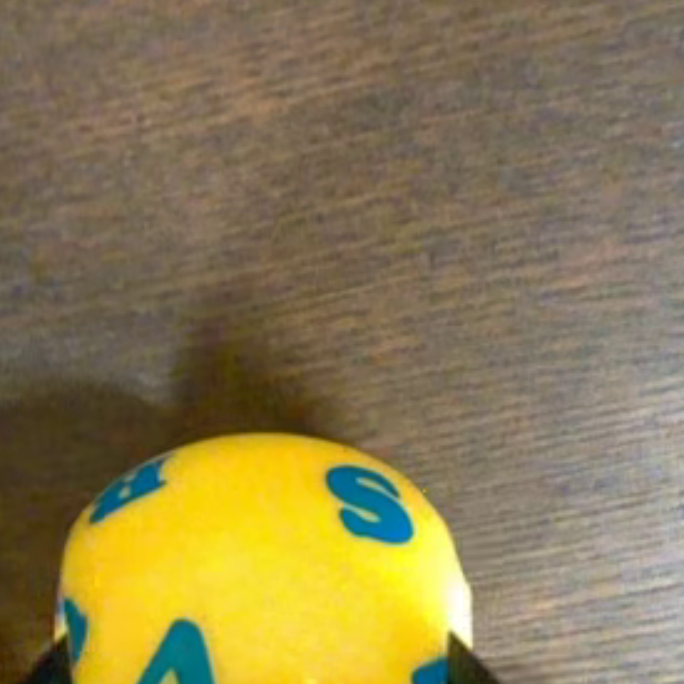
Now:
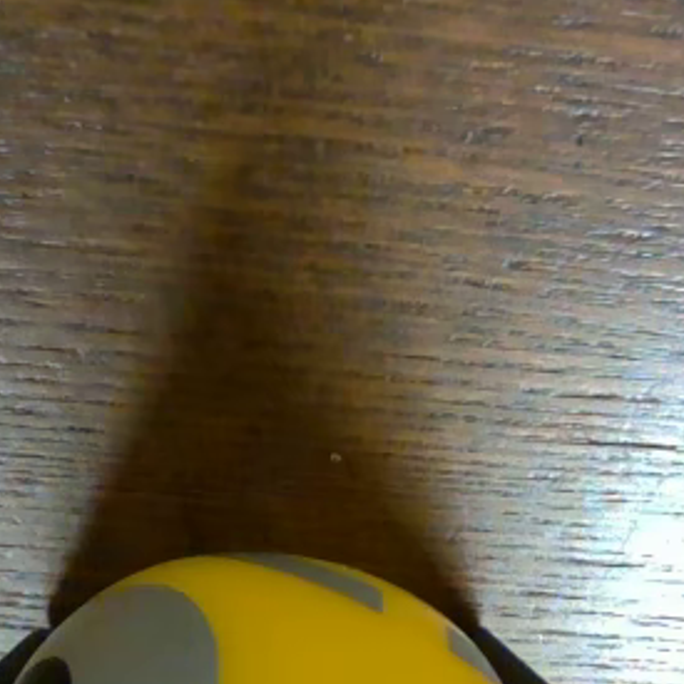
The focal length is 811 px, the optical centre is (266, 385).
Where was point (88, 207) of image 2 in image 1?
out of view
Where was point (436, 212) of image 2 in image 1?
out of view
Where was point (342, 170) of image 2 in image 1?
out of view
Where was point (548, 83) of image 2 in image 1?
out of view
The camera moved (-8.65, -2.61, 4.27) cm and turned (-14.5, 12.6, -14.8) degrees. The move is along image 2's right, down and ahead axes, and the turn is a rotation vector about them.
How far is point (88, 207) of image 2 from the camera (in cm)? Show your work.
Match in image 1: out of view, so can't triangulate
Depth by eye ≈ 7.2 cm
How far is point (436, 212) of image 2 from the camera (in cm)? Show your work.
Match in image 1: out of view, so can't triangulate
Depth by eye ≈ 7.2 cm
